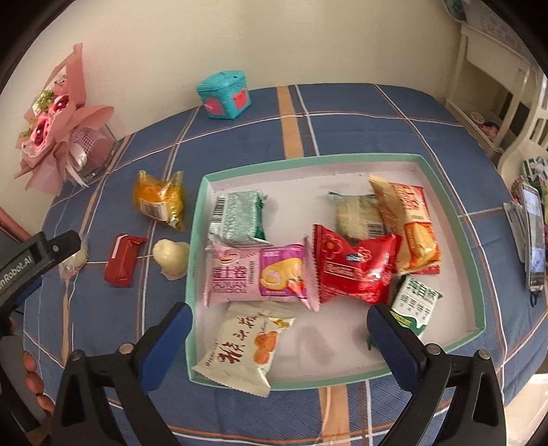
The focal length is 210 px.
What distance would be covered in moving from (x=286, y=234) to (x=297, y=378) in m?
0.143

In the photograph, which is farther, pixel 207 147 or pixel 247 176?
pixel 207 147

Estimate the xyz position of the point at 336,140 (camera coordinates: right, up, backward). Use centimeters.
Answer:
(8.6, 14.9, -27.7)

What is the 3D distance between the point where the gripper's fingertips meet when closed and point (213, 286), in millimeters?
73

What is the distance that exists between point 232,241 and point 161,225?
12.9 cm

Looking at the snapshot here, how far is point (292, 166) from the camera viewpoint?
239 mm

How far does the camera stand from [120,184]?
0.316m

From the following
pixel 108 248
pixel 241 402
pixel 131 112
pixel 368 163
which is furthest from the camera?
pixel 131 112

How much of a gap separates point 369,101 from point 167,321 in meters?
0.468

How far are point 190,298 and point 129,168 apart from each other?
33.8 cm

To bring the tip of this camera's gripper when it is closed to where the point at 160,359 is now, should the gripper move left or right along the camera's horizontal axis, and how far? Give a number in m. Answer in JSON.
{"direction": "left", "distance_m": 0.048}

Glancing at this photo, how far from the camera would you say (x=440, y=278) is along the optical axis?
0.173 metres

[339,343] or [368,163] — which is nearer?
[339,343]

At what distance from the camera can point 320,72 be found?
357 millimetres

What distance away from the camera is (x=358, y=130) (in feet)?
0.928

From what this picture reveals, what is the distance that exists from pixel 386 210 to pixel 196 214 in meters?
0.195

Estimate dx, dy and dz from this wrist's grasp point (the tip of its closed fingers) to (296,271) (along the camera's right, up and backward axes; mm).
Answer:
(14, 12, -37)

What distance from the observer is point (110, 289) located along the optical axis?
0.223m

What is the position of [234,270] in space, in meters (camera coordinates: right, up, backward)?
(-0.036, -0.024, -0.173)

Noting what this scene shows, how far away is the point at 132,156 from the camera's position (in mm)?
354

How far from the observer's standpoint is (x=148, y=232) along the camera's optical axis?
254 mm

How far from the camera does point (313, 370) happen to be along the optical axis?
15.9 cm

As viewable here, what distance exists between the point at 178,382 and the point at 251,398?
0.079 meters

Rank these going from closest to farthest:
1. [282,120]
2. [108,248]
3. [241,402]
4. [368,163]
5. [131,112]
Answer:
1. [241,402]
2. [368,163]
3. [108,248]
4. [282,120]
5. [131,112]

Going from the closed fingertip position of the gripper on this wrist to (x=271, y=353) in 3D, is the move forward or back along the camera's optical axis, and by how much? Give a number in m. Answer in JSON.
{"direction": "forward", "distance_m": 0.020}

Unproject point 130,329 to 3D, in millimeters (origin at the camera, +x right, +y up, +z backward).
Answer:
(-181, -107, -195)

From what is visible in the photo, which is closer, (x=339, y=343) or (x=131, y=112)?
(x=339, y=343)
